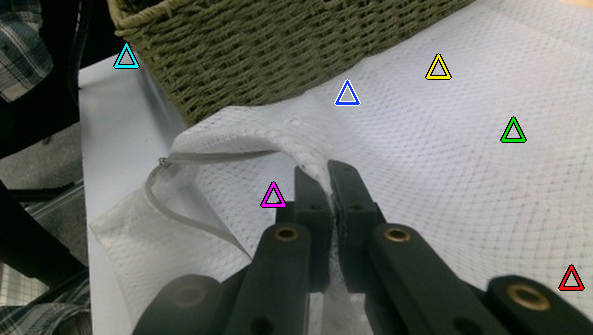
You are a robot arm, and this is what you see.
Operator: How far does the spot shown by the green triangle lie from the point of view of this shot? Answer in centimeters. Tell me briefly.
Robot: The camera is 22.3 centimetres from the spot shown by the green triangle.
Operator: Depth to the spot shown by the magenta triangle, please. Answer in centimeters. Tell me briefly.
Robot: 22.7 centimetres from the camera.
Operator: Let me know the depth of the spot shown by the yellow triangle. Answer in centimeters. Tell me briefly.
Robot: 28.1 centimetres or so.
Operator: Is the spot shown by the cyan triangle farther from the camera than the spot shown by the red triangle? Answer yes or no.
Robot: Yes.
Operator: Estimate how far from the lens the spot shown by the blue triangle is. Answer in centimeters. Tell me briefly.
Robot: 28.4 centimetres from the camera.
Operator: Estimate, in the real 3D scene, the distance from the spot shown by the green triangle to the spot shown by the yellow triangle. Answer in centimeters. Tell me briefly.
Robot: About 9.2 centimetres.
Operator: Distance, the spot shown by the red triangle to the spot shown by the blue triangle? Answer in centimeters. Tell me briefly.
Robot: The distance is about 20.3 centimetres.
